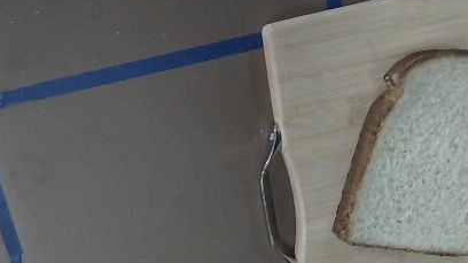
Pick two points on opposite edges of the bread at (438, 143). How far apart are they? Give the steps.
True span ~ 13.1 cm
Opposite edges: (407, 249), (466, 51)
Apparent span = sqrt((466 - 407)**2 + (249 - 51)**2) = 207 px
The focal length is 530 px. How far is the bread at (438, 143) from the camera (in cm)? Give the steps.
Depth = focal length * true span / apparent span = 530 * 13.1 / 207 = 33.5 cm
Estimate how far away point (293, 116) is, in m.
0.34
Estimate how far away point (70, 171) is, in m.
0.35
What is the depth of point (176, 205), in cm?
36.1
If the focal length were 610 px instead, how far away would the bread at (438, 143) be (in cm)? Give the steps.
Depth = focal length * true span / apparent span = 610 * 13.1 / 207 = 38.6 cm
